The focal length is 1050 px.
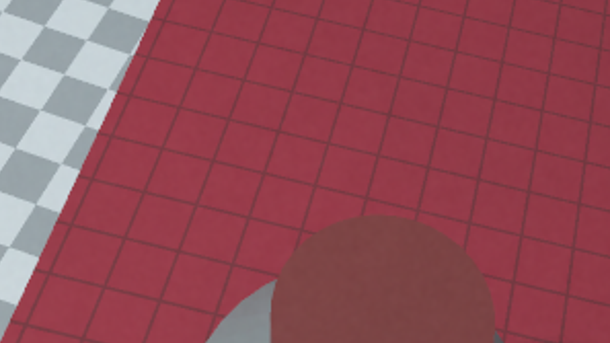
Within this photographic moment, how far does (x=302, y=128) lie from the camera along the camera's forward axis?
0.320 m

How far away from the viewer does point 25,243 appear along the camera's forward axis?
297 mm

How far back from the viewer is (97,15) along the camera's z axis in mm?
340

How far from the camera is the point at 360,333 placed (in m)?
0.138

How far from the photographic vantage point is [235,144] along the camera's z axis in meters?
0.316
